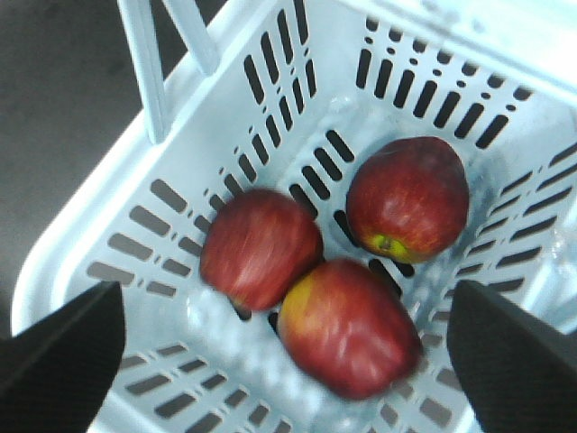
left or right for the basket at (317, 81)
right
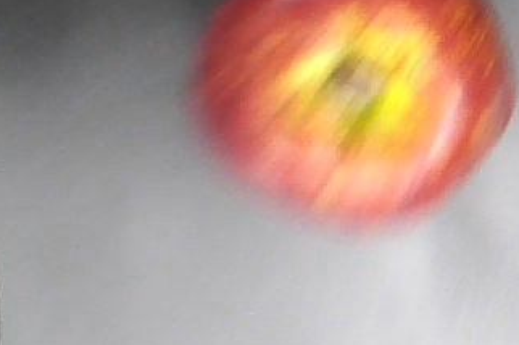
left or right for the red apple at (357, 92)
right
